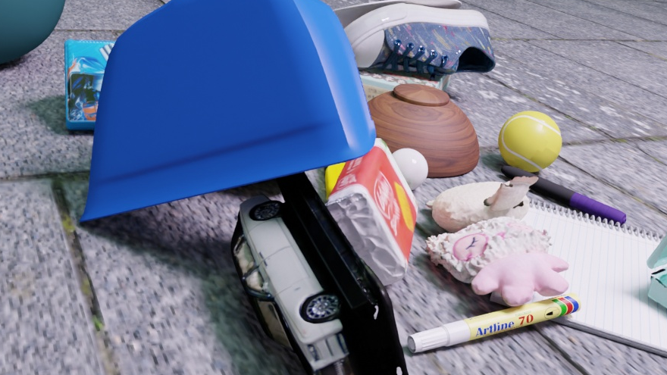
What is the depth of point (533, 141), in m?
0.71
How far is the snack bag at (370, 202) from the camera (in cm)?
53.4
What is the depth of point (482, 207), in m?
0.56
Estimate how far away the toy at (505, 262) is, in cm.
50.8
